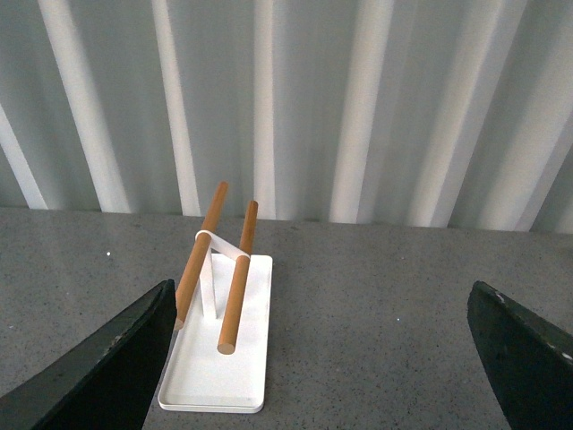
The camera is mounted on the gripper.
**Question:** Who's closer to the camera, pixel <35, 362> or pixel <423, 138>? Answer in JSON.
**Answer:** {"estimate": "pixel <35, 362>"}

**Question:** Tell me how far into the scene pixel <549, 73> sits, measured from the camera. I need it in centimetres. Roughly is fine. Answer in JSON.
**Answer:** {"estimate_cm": 55}

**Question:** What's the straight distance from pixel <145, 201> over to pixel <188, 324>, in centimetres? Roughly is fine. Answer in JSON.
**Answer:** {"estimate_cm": 34}

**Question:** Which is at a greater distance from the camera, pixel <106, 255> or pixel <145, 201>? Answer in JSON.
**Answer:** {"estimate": "pixel <145, 201>"}

